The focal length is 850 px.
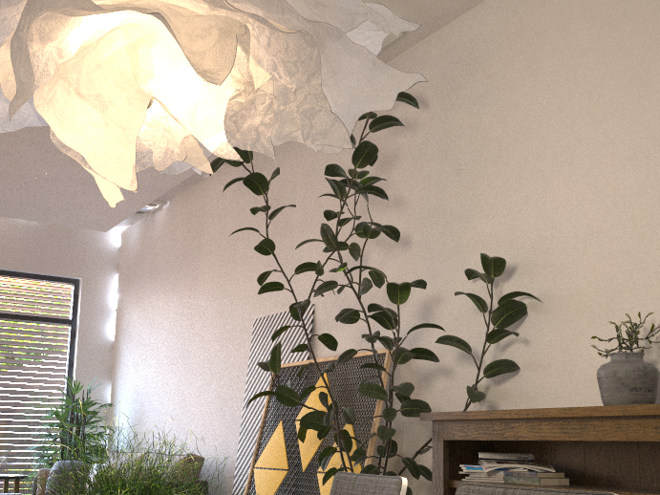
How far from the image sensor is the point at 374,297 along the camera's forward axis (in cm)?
551

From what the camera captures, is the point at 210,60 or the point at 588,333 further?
the point at 588,333

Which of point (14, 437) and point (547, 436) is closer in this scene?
point (547, 436)

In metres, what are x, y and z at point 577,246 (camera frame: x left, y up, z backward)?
(-1.19, 0.00, -4.11)

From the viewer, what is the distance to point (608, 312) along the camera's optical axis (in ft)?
12.8

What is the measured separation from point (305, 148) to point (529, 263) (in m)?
2.69

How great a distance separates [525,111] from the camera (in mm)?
4559

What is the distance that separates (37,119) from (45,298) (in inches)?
328

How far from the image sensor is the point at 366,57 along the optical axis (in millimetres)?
1722

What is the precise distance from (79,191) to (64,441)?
10.2 ft

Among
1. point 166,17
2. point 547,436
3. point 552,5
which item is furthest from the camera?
point 552,5

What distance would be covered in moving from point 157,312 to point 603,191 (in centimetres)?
589

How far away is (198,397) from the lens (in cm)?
771

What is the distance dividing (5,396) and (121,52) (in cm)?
879

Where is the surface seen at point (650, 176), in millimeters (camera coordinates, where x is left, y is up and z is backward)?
(-1422, 313, -3809)

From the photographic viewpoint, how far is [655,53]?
153 inches

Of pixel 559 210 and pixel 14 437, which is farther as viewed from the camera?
pixel 14 437

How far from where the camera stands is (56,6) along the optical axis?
1.49 m

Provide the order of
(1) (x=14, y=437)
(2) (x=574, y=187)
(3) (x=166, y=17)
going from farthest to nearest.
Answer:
(1) (x=14, y=437)
(2) (x=574, y=187)
(3) (x=166, y=17)

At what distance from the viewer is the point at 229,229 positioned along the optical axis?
761cm

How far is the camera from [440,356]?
15.9 feet

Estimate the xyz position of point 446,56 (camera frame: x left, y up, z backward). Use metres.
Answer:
(-0.71, 1.15, -5.23)

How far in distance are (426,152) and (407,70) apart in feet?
2.12
